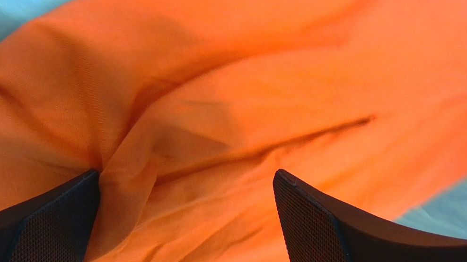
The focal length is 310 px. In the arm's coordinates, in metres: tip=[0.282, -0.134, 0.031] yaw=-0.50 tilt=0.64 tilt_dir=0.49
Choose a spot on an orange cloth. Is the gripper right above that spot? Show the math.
Orange cloth: at (214, 74)
Spot straight below the gripper: (174, 164)
Error right in the image ≈ 0.022 m
Error up in the image ≈ 0.046 m
Image right, in the arm's axes = (cos(yaw), sin(yaw)) = (cos(-0.50), sin(-0.50)) = (0.878, -0.479)
Image up, in the arm's axes = (-sin(yaw), cos(yaw)) = (0.479, 0.878)
Move = error right × image right + error up × image up = 0.022 × (0.878, -0.479) + 0.046 × (0.479, 0.878) = (0.041, 0.030) m
Goal = tip + move = (0.282, -0.134) + (0.041, 0.030) = (0.323, -0.104) m
Length of the move = √(0.041² + 0.030²) = 0.051 m
Lined up (within 0.02 m)? 0.051 ≥ 0.02, so no
